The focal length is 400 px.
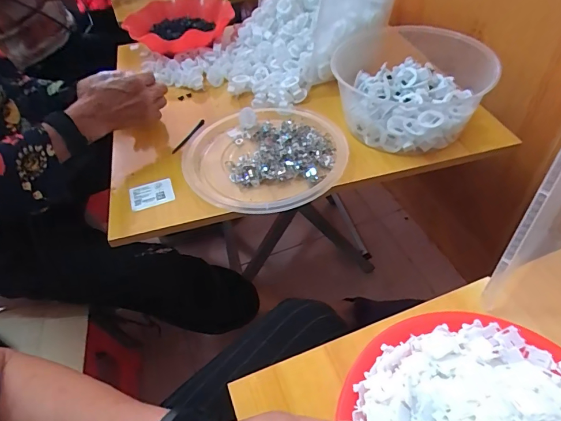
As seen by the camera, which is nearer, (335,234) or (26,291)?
(26,291)

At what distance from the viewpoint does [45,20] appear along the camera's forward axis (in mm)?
935

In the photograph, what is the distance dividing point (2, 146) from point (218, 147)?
0.285m

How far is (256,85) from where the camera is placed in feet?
2.423

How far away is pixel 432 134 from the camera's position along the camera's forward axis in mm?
568

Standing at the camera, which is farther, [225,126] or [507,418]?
[225,126]

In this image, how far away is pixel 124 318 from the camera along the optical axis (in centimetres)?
76.2

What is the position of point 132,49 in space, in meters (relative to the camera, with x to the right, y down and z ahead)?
(-0.328, -0.357, 0.890)

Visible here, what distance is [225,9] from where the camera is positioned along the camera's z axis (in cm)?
95.3

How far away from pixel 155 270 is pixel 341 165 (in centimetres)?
37.8

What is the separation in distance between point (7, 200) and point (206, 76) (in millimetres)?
421

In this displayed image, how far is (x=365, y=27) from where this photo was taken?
0.682 metres

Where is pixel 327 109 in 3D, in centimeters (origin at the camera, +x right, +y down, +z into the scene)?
(8.5, -18.4, 73.3)

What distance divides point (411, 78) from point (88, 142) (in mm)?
492

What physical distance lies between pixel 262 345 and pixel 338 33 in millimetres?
538

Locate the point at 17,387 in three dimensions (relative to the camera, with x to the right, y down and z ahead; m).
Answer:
(-0.198, 0.133, 0.301)

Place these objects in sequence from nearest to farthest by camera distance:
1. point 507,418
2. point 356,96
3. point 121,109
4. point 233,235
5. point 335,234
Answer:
point 507,418
point 121,109
point 356,96
point 335,234
point 233,235

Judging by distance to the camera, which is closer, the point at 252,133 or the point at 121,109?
the point at 121,109

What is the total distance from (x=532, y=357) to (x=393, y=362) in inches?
4.86

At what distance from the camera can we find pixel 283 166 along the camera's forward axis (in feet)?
1.892

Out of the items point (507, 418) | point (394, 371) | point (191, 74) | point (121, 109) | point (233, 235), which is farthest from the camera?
point (233, 235)

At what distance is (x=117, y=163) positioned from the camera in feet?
2.486

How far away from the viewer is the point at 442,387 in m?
0.331
